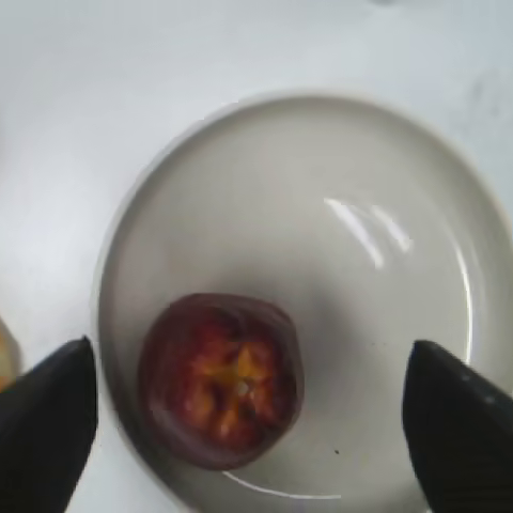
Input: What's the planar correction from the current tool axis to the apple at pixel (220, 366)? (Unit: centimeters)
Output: left by 0.9 centimeters, then down by 3.8 centimeters
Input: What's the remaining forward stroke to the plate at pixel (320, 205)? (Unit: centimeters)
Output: around 16.0 centimeters
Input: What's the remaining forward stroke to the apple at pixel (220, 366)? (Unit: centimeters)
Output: around 6.0 centimeters
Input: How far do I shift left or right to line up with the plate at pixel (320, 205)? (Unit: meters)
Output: right by 0.039 meters
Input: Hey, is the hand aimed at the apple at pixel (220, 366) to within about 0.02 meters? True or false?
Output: false
